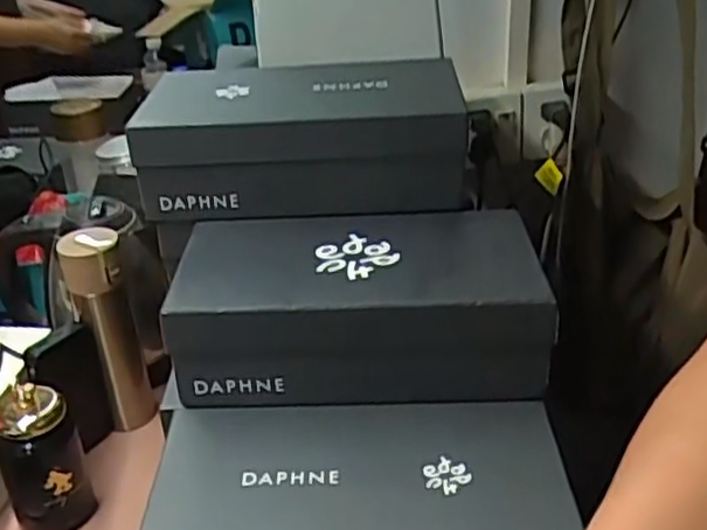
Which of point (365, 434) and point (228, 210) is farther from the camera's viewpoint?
point (228, 210)

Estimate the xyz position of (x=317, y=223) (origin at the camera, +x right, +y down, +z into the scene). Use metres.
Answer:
(-0.034, -0.038, 0.733)

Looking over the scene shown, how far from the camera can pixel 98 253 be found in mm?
793

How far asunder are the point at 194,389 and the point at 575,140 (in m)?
0.498

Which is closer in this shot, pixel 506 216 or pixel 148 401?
pixel 506 216

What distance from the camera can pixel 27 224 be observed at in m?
0.896

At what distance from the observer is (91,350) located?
2.733ft

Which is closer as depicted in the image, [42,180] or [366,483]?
[366,483]

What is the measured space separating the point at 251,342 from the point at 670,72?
2.018 feet

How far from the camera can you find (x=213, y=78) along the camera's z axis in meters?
0.774

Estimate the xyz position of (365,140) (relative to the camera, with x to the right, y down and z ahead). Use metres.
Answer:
(0.010, -0.108, 0.686)

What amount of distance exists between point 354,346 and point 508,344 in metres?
0.117

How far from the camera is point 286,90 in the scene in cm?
71.6

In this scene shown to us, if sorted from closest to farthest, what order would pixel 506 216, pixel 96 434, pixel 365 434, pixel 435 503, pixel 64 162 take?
pixel 435 503, pixel 365 434, pixel 506 216, pixel 96 434, pixel 64 162

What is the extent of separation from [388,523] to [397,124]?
32.7cm

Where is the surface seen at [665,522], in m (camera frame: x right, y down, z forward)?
(0.143, 0.118, 0.373)

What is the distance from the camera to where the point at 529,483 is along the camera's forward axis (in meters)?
0.558

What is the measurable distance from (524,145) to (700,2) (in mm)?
228

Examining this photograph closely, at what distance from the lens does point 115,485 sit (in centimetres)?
88.9

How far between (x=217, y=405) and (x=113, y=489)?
0.327 meters

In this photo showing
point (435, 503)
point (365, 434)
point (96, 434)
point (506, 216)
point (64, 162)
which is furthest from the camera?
point (64, 162)

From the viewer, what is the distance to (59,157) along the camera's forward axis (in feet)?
4.074

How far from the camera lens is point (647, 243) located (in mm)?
988
